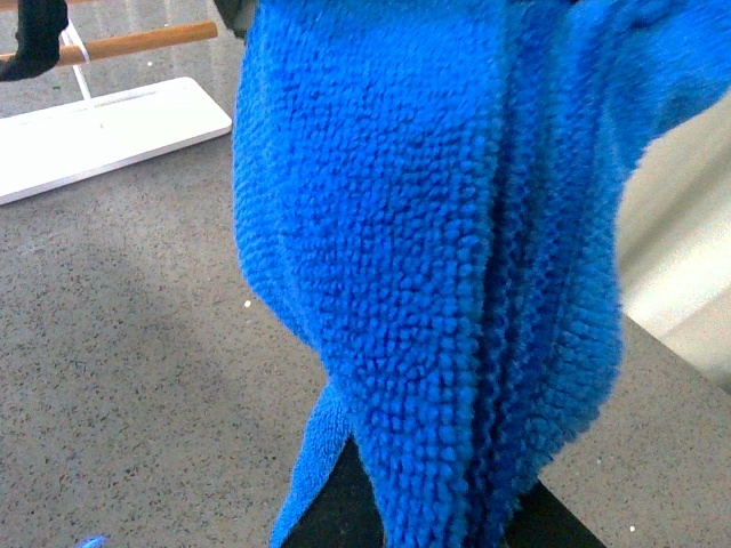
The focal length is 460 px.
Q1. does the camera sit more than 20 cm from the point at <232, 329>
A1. Yep

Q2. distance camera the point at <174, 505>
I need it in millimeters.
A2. It's roughly 287 mm from the lens.

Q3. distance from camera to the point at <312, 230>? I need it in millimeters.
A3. Roughly 68 mm from the viewpoint.

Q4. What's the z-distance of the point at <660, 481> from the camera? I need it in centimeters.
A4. Estimated at 35.4 cm.

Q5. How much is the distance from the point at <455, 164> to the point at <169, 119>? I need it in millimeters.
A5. It comes to 527 mm.

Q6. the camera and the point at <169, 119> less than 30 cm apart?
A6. Nope

